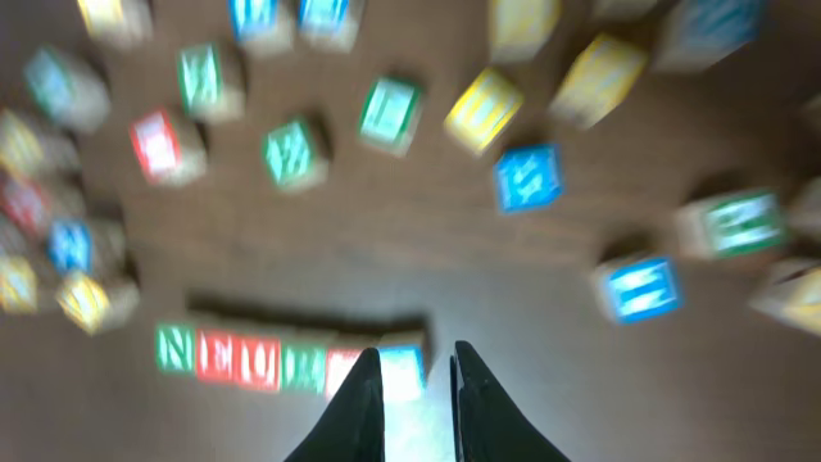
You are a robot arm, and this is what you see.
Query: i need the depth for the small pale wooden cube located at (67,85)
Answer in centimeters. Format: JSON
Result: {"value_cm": 28.9}
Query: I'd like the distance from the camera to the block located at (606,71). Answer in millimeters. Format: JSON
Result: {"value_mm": 234}
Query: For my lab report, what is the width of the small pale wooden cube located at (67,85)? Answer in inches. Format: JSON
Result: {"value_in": 1.8}
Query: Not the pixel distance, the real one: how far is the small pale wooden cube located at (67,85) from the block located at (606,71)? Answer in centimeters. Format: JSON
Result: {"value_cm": 35.5}
